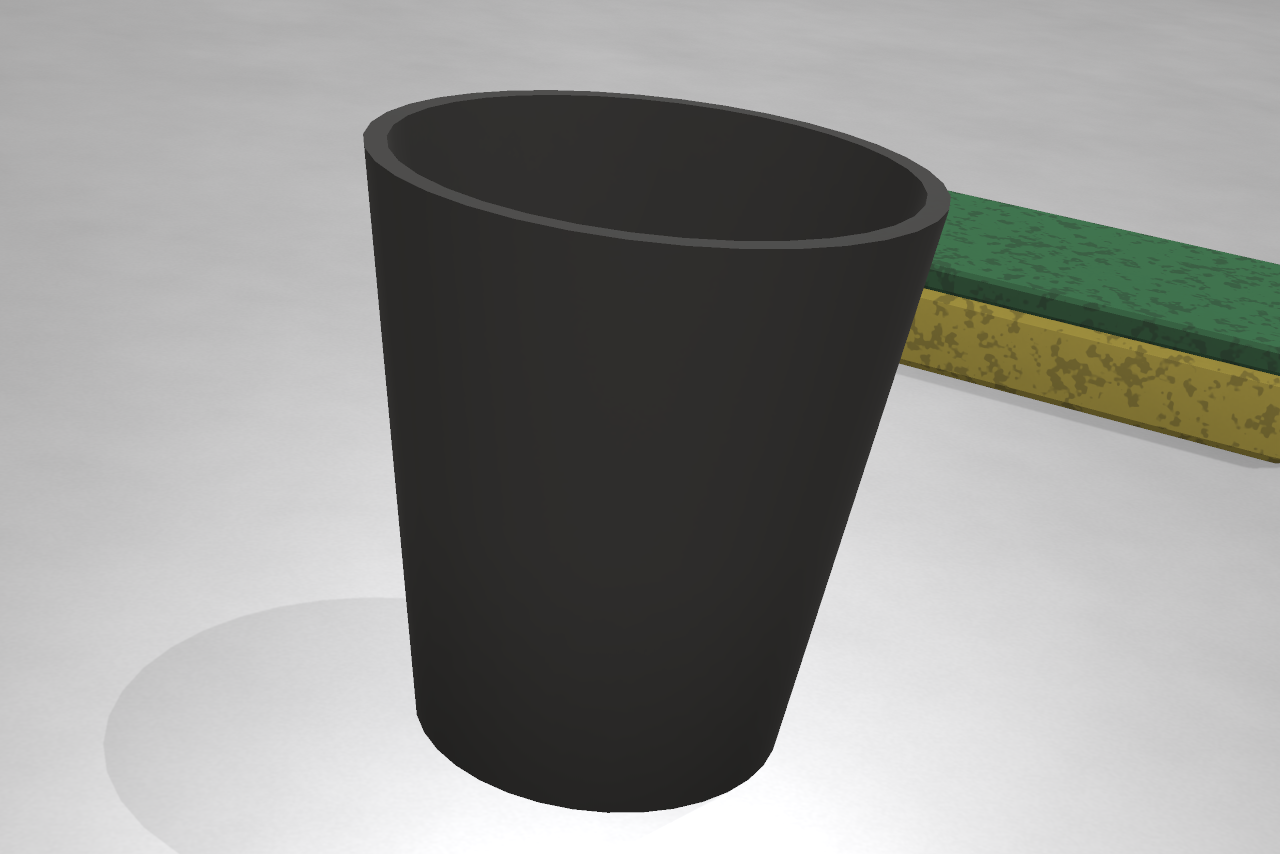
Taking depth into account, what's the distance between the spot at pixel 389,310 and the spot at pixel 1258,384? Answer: 22.3 cm.
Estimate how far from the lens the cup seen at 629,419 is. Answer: 21.2 cm.
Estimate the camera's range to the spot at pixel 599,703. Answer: 23.3 cm.
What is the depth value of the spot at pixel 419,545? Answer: 23.9 cm.
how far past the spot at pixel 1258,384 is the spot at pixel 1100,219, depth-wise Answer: 18.2 cm.
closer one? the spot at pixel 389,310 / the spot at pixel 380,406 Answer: The spot at pixel 389,310.
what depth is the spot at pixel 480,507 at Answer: 22.5 cm.
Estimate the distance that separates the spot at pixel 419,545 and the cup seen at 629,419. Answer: 4.2 cm.
